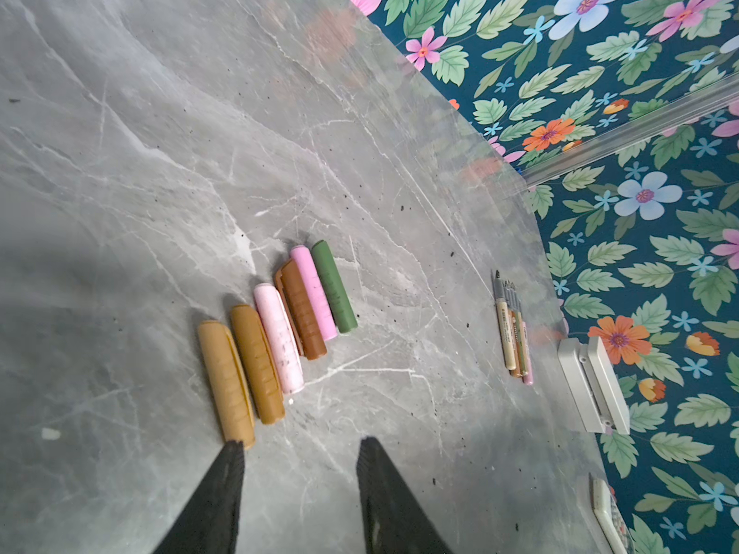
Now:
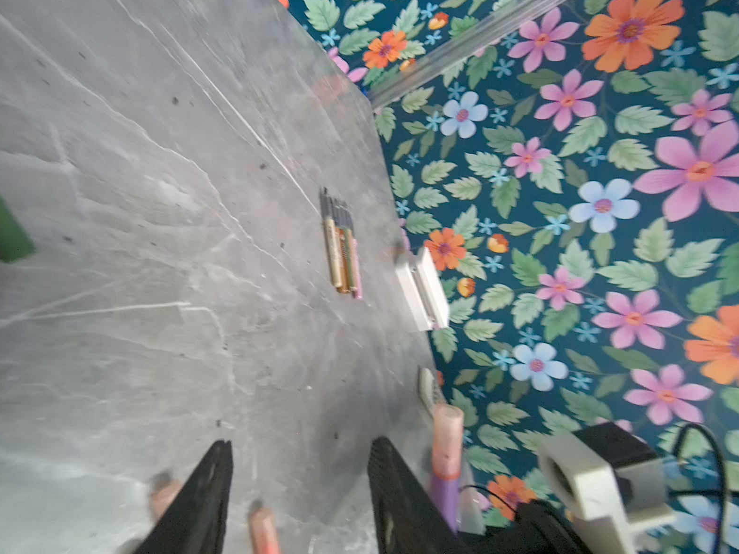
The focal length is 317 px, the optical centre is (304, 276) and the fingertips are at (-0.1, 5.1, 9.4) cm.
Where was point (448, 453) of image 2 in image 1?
out of view
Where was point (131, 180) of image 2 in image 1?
[383, 271]
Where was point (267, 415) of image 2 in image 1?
[464, 486]
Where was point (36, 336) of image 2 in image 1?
[346, 383]
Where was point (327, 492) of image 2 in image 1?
out of view
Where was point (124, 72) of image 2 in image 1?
[378, 192]
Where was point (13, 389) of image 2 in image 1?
[338, 419]
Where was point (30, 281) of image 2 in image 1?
[343, 344]
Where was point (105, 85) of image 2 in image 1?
[370, 204]
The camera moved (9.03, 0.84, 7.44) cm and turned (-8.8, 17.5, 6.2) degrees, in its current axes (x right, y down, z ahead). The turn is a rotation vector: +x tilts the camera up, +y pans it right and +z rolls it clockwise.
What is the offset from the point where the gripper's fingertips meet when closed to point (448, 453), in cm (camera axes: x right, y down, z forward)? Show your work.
Same point in image 1: out of view, so can't triangulate
Estimated depth ≈ 17.6 cm
Right of the camera ≈ 8.1 cm
Down from the camera ≈ 9.3 cm
Offset = (right, down, depth) − fingertips = (8.1, 9.3, 17.6) − (-0.1, 5.1, 9.4) = (8.2, 4.2, 8.2) cm
Is that point where the fingertips would close? no
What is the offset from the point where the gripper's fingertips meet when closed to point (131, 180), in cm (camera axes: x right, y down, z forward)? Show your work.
Same point in image 1: (383, 271)
Lens distortion: small
Without the rotation = (383, 271) rotated by (8.8, -17.5, -6.2) degrees = (281, 219)
Shift in x = 281 − 131 = 150 px
Pixels from centre = 281 − 304 = -23 px
Depth = (focal length × move right − pixels from centre × move ahead) ÷ shift = (317 × 9.03 − (-23) × 7.44) ÷ 150 = (2862.51 − (-171.12)) ÷ 150 = 3033.63 ÷ 150 = 20.2 cm
Right of the camera ≈ -11.0 cm
Down from the camera ≈ -5.8 cm
Offset = (right, down, depth) − fingertips = (-11.0, -5.8, 20.2) − (-0.1, 5.1, 9.4) = (-10.9, -10.9, 10.8) cm
Is that point where the fingertips would close? no
